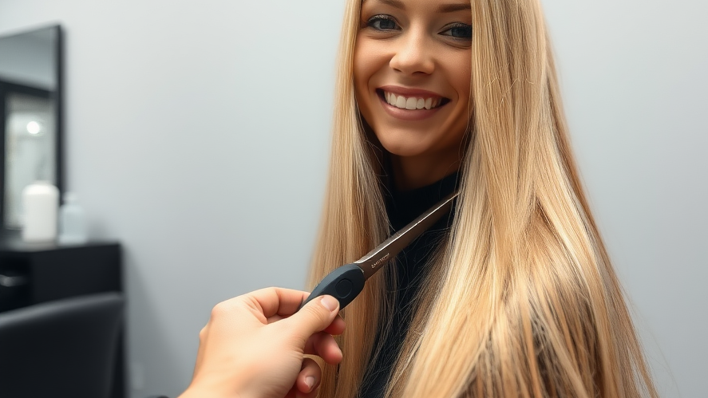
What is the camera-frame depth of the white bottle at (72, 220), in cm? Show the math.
Opposite edges: (72, 191), (72, 243)
Physical span across the line of sight ≈ 22.9 cm
Apparent span = 243 - 191 = 52 px
Focal length ≈ 590 px
Distance = focal length * physical span / apparent span = 590 * 22.9 / 52 = 259.8 cm
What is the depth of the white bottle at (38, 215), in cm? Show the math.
Opposite edges: (40, 181), (40, 241)
Physical span across the line of sight ≈ 25.8 cm
Apparent span = 241 - 181 = 60 px
Distance = focal length * physical span / apparent span = 590 * 25.8 / 60 = 253.7 cm
